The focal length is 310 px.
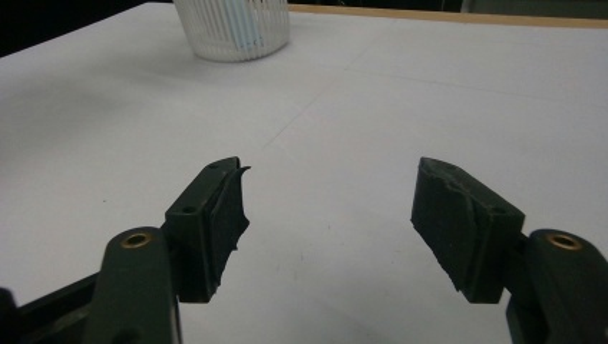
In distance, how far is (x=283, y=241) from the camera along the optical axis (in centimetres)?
16.8

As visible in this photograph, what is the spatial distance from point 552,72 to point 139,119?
0.36 meters

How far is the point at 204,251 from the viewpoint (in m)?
0.07

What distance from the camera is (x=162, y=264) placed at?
0.06m

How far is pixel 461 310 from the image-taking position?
13.3 centimetres

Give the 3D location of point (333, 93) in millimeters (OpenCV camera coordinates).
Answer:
(26, -68, 273)

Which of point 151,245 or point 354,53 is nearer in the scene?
point 151,245

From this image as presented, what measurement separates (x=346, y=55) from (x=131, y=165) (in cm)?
23.1

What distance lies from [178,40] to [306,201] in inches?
13.97

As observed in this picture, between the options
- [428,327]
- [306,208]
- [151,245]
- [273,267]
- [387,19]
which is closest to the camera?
[151,245]

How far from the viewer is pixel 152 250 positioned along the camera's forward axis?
0.204 ft

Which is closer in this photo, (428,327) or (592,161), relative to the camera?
(428,327)

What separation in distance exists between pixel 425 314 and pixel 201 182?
4.37 inches

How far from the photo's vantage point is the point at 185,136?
0.25 metres

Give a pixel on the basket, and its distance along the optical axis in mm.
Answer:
(234, 33), 316 mm

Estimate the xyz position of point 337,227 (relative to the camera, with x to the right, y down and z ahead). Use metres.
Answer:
(0.019, 0.030, 0.171)

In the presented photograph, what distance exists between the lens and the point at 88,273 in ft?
0.55

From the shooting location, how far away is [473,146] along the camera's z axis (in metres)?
0.20
